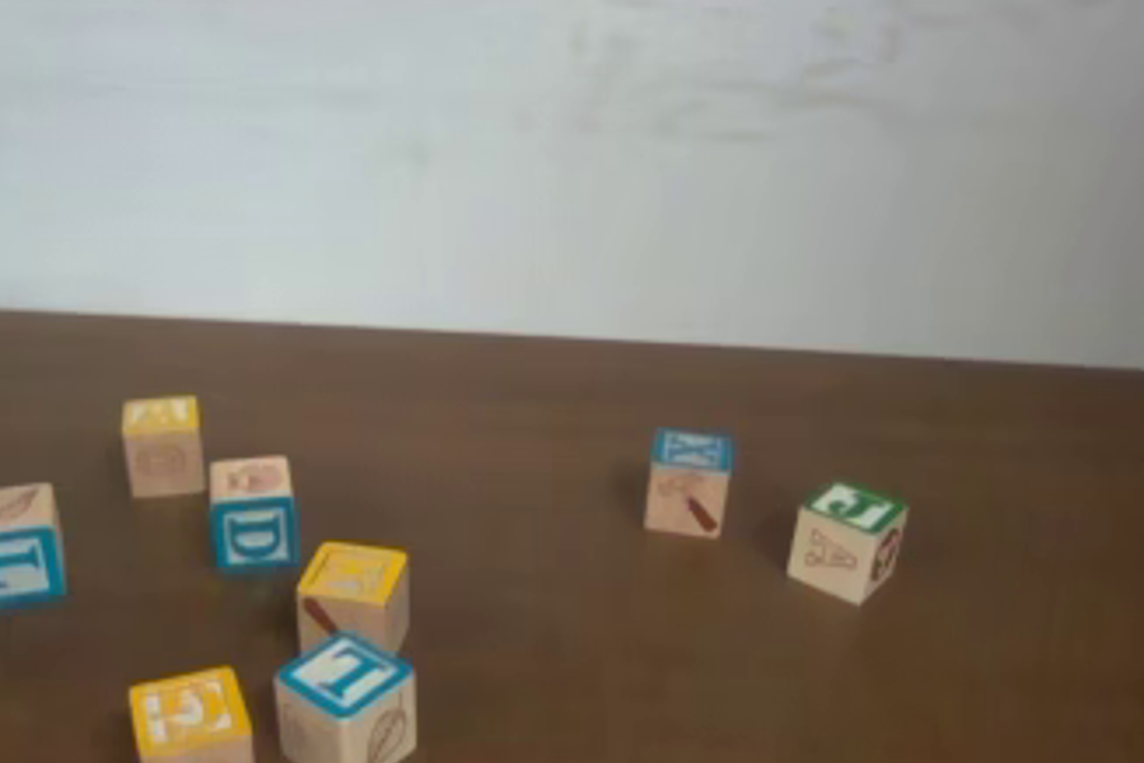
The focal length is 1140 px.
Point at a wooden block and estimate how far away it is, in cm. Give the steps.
Pixel: (348, 719)
Opposite edges: (285, 666), (408, 752)
Apparent size = √((408 - 285)² + (752 - 666)²) = 150 px
Physical size ≈ 4.6 cm
Depth = focal length · physical size / apparent size = 1140 · 4.6 / 150 = 35.0 cm
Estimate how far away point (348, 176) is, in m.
0.602
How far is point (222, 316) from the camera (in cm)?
64.9
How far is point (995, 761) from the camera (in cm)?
35.4
